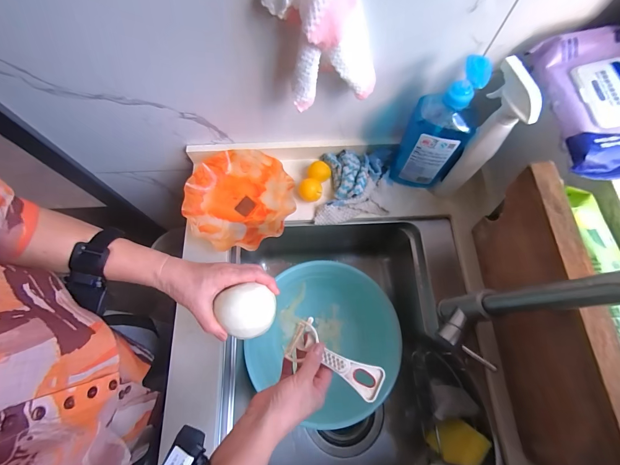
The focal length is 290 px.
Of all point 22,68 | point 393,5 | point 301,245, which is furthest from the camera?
point 301,245

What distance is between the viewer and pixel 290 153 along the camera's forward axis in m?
0.615

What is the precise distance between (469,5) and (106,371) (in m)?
0.606

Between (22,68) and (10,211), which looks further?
(22,68)

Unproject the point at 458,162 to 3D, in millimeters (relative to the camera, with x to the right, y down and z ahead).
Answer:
(262, -124, 510)

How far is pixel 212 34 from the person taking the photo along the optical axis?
1.412ft

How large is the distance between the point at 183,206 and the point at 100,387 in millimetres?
327

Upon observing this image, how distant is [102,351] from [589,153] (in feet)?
1.936

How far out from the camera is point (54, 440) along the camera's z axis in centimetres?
24.0

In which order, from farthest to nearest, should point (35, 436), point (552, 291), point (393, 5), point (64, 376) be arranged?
point (393, 5) > point (552, 291) > point (64, 376) > point (35, 436)

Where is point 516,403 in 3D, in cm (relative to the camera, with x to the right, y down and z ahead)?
(32.5, 26.9, 45.5)

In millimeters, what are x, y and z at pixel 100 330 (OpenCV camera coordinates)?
(-220, 102, 302)

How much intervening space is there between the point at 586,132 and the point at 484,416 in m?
0.460

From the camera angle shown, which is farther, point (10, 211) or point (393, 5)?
point (393, 5)

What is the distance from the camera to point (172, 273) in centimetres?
37.4

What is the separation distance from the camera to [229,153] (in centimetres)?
59.7

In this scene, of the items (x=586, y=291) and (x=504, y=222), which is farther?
(x=504, y=222)

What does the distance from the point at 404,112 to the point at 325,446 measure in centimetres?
72.4

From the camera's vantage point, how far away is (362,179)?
574mm

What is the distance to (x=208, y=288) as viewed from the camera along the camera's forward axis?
1.246ft

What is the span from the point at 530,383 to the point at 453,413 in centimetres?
14.3

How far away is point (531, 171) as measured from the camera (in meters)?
0.354

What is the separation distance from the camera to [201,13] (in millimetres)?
396
